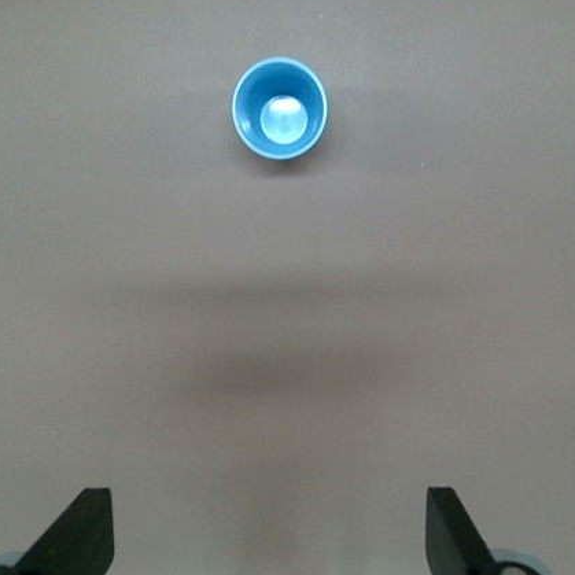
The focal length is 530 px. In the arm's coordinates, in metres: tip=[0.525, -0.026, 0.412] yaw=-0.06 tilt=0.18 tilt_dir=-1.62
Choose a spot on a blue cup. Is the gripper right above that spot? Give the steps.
Blue cup: pixel (280, 103)
Spot straight below the gripper: (293, 251)
Error right in the picture ≈ -0.010 m
Error up in the picture ≈ 0.150 m
Picture right, in the arm's axes = (cos(yaw), sin(yaw)) = (cos(-0.06), sin(-0.06)) = (0.998, -0.060)
Picture up, in the arm's axes = (-sin(yaw), cos(yaw)) = (0.060, 0.998)
Move = error right · picture right + error up · picture up = -0.010 · (0.998, -0.060) + 0.150 · (0.060, 0.998) = (-0.001, 0.150) m
Goal = tip + move = (0.525, -0.026) + (-0.001, 0.150) = (0.524, 0.124) m
Length of the move = √((-0.001)² + 0.150²) = 0.150 m
Lined up (within 0.02 m)? 0.150 ≥ 0.02, so no
